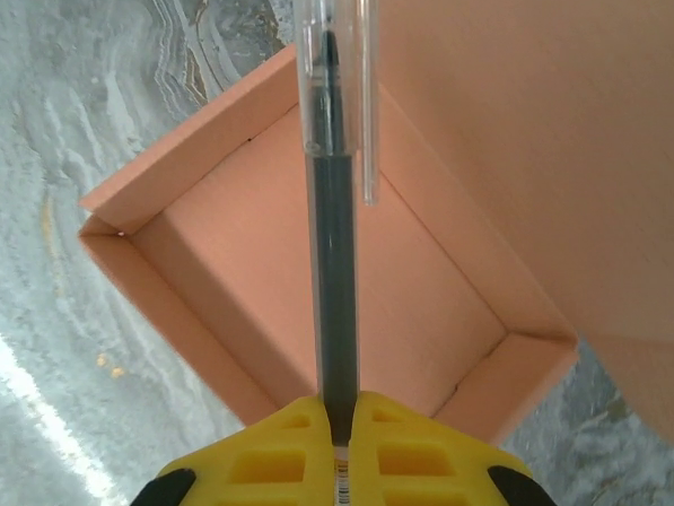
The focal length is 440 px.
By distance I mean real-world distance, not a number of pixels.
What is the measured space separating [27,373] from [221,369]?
7.6 centimetres

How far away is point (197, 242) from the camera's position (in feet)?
0.584

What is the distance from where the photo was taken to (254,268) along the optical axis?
183mm

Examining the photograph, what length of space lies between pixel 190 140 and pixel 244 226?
4.8 cm

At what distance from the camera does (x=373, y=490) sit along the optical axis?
0.192ft

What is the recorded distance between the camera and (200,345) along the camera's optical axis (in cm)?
15.9

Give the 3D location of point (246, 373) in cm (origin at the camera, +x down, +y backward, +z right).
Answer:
(4.9, -18.0, -3.7)

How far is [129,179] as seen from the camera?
5.27 inches

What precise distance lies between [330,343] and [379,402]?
18 mm

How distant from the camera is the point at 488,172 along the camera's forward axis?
0.468 feet

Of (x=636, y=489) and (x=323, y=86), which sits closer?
(x=323, y=86)

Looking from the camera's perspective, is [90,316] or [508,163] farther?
[90,316]

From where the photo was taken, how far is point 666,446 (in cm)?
22.2

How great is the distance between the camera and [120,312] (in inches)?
6.80

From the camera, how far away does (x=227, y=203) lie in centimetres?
18.2

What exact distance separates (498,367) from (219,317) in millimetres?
119

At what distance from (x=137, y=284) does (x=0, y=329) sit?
64mm

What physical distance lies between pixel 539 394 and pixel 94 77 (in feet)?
0.691

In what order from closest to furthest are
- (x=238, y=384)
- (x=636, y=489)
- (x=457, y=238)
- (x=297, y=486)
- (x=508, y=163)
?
(x=297, y=486) < (x=508, y=163) < (x=238, y=384) < (x=457, y=238) < (x=636, y=489)

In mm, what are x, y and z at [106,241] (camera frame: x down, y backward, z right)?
(-4, -151, -79)

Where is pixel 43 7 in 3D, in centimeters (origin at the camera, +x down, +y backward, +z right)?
(-9.7, -17.2, -11.6)

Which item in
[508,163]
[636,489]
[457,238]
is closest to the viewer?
[508,163]

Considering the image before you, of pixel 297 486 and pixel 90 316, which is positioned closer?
pixel 297 486
